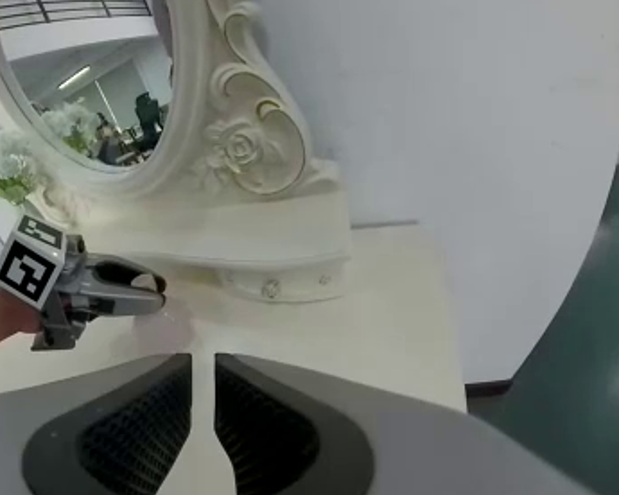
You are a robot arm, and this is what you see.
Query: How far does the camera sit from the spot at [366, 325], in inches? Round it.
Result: 13
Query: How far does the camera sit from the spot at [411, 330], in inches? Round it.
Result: 13
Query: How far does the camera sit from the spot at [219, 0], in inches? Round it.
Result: 9
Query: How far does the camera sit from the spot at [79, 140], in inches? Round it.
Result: 16
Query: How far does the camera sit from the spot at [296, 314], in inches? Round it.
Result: 14
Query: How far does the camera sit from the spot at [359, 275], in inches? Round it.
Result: 16
